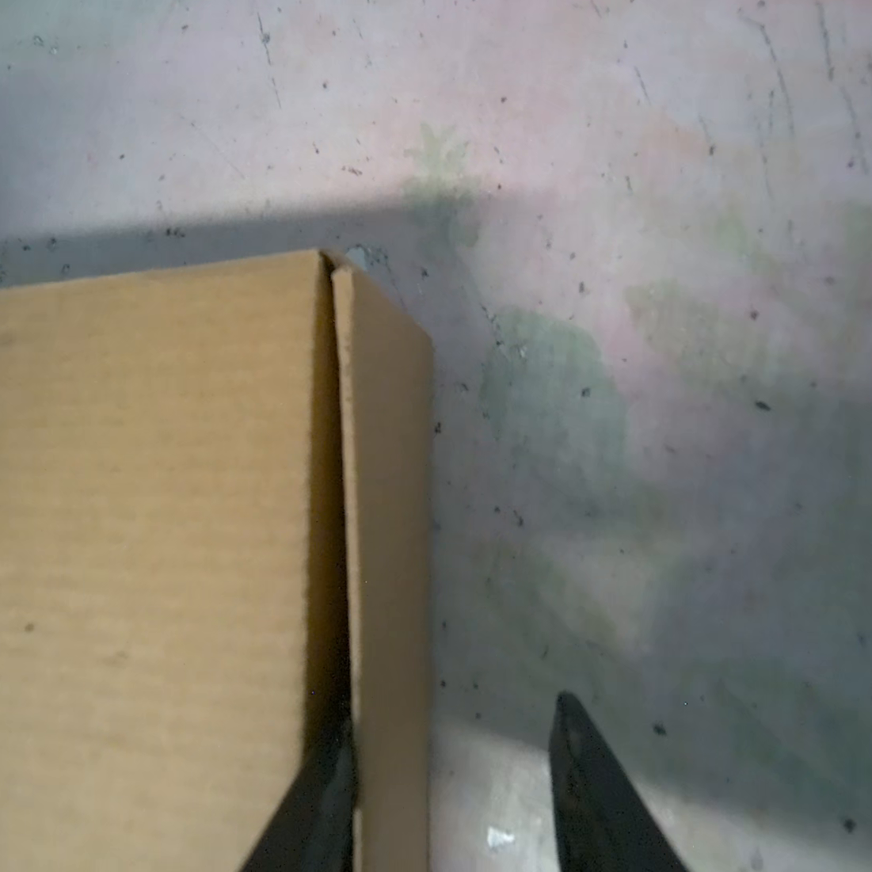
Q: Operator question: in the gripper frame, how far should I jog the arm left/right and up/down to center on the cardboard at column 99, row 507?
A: left 6.3 cm, up 3.0 cm
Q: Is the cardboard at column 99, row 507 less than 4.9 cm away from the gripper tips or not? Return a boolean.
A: false
